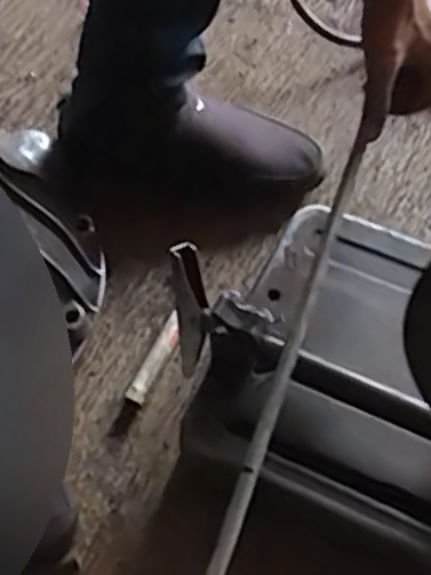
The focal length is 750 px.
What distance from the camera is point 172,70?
26.41 inches

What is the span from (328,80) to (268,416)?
0.471m

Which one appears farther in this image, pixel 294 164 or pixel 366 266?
pixel 294 164

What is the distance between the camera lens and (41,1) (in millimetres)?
931

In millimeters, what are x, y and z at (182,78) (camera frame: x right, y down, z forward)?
(-29, -186, 674)

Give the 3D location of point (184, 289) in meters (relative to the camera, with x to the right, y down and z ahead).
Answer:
(-0.024, 0.002, 0.585)

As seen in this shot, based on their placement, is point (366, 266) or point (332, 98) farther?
point (332, 98)

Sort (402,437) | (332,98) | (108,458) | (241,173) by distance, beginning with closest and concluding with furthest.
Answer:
1. (402,437)
2. (108,458)
3. (241,173)
4. (332,98)

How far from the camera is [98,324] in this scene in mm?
717

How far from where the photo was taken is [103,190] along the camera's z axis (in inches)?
29.39

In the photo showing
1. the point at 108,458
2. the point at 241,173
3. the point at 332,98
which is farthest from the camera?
the point at 332,98

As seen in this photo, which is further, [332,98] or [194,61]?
[332,98]

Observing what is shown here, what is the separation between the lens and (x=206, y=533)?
57.5 cm

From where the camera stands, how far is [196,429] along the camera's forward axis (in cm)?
58.7

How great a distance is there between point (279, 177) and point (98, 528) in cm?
36.7

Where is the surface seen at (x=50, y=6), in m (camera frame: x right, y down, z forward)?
(-0.199, -0.340, 0.923)

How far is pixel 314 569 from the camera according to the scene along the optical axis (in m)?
0.666

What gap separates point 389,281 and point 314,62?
0.339m

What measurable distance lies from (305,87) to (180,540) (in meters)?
0.515

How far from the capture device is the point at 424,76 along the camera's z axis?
0.610 metres

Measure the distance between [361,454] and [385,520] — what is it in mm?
54

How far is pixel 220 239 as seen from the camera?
0.738 metres

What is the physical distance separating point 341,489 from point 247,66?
1.668 ft
